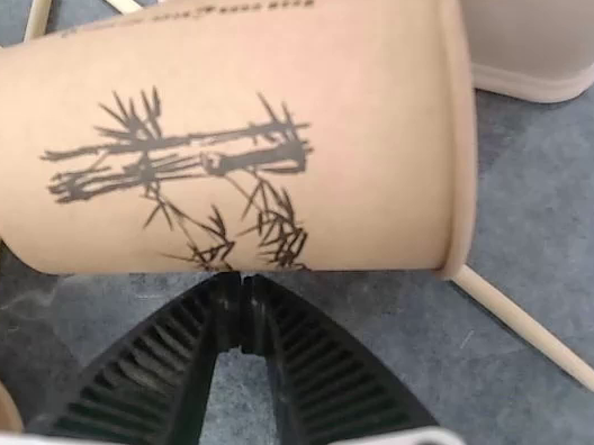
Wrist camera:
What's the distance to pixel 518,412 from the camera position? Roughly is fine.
5 inches from the camera.
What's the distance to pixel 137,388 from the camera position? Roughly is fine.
4 inches from the camera.
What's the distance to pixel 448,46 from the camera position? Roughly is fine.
3 inches from the camera.
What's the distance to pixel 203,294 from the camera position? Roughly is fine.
5 inches from the camera.
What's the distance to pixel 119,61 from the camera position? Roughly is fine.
4 inches from the camera.
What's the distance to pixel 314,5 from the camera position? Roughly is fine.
3 inches from the camera.
